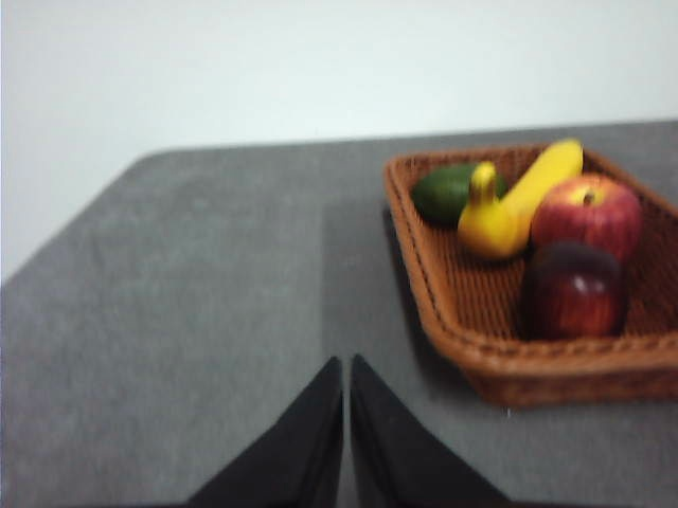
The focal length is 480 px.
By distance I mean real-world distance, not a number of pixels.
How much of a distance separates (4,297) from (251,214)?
0.224 meters

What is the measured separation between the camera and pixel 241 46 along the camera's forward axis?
64.7cm

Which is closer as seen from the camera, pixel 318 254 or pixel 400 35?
pixel 318 254

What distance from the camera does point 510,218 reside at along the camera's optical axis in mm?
339

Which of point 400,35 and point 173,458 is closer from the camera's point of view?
point 173,458

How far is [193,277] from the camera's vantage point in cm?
40.2

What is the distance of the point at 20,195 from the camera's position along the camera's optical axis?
0.729 metres

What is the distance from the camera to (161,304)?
0.370 meters

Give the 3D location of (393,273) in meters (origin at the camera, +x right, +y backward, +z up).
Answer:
(0.038, -0.392, -0.015)

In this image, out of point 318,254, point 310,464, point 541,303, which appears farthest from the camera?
point 318,254

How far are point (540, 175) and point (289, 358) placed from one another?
9.86 inches

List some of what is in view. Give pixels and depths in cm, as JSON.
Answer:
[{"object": "green fruit", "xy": [445, 192], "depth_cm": 41.0}, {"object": "wicker basket", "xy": [445, 307], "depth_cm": 24.9}, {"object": "red apple", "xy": [586, 215], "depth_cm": 31.2}]

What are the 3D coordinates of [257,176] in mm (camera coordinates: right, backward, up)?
(-112, -603, 99)

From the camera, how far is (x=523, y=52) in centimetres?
67.0

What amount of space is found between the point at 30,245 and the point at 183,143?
31.0cm

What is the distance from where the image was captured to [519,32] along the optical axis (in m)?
0.657

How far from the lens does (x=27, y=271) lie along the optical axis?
0.422 metres

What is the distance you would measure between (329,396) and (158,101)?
2.227ft
